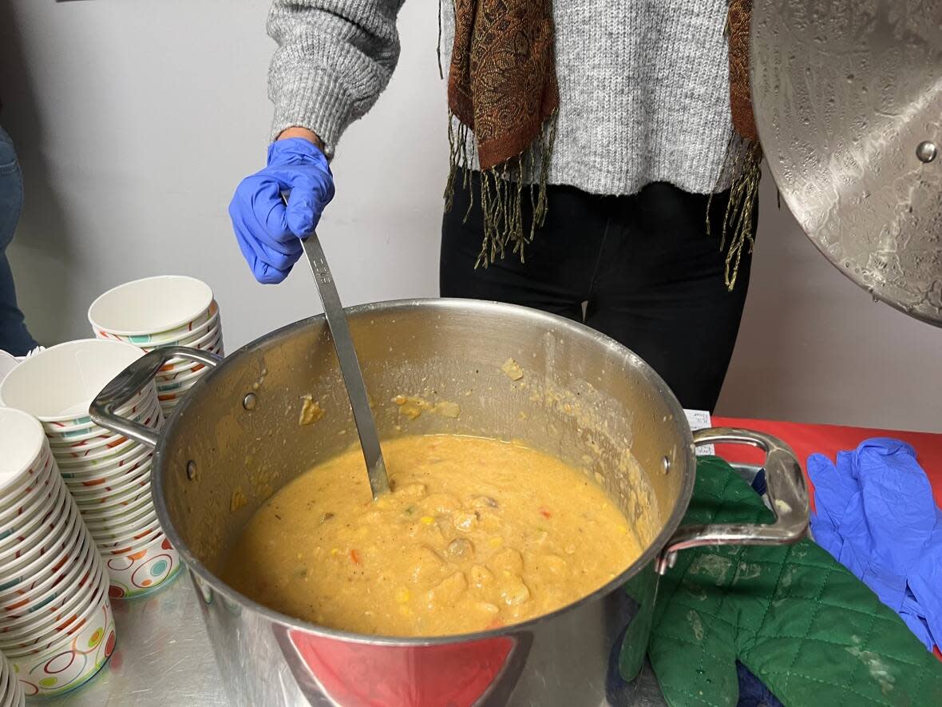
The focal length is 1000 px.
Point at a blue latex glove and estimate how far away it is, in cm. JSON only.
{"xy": [271, 213], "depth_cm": 74.8}
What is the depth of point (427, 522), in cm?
78.7
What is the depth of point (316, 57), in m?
0.811
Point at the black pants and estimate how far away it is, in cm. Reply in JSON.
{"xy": [620, 277], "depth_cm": 98.9}
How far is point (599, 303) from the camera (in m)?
1.017
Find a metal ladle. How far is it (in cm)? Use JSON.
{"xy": [346, 364], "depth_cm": 74.6}
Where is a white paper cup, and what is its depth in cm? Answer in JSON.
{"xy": [151, 307], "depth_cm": 81.3}
